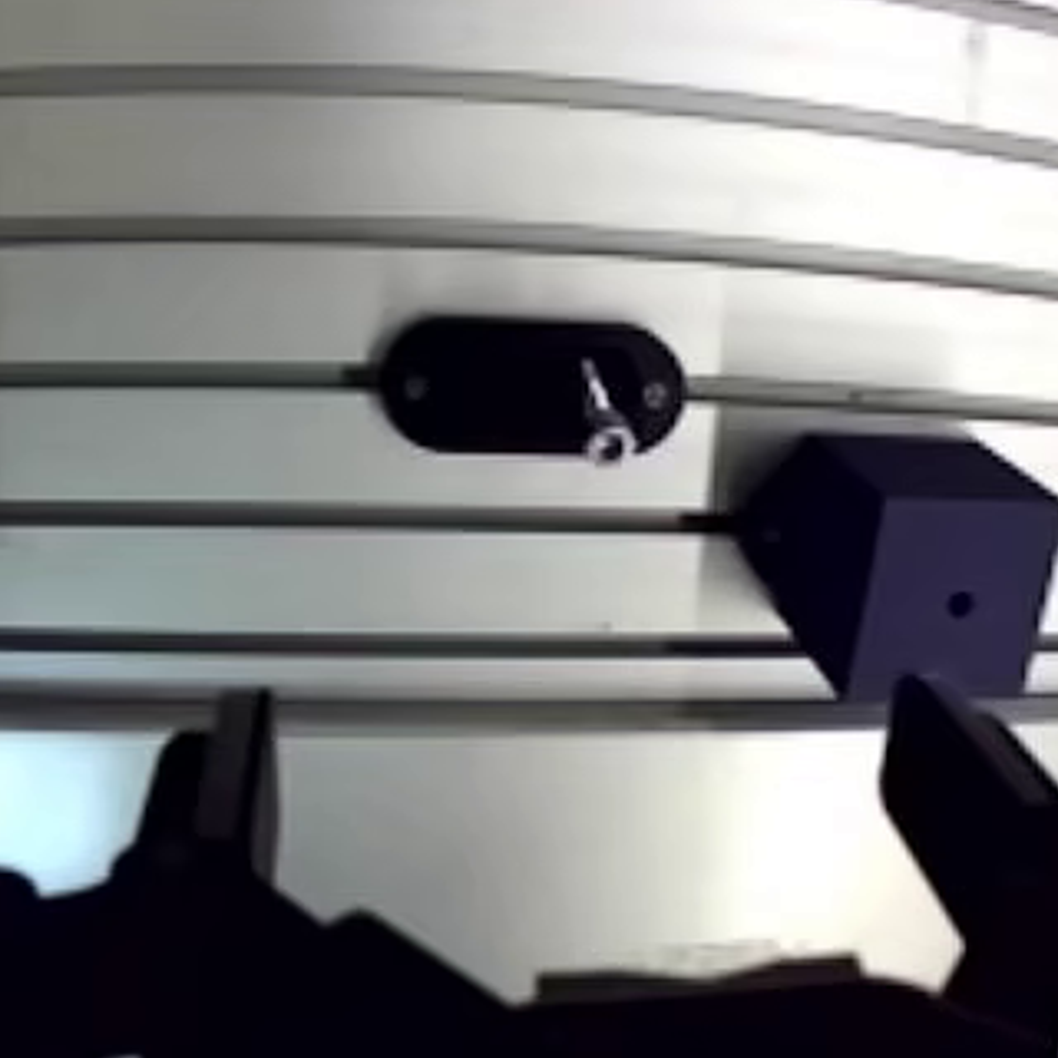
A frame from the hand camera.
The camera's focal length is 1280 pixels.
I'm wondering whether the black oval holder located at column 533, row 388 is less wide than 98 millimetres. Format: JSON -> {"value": true}
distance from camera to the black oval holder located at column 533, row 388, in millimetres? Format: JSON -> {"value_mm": 413}
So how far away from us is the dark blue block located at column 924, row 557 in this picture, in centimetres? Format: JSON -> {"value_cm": 38.4}
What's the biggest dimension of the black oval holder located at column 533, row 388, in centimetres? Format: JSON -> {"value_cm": 10.7}
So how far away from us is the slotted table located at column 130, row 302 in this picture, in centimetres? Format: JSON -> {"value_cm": 41.1}
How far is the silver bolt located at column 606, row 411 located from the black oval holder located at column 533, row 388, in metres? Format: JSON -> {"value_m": 0.032}
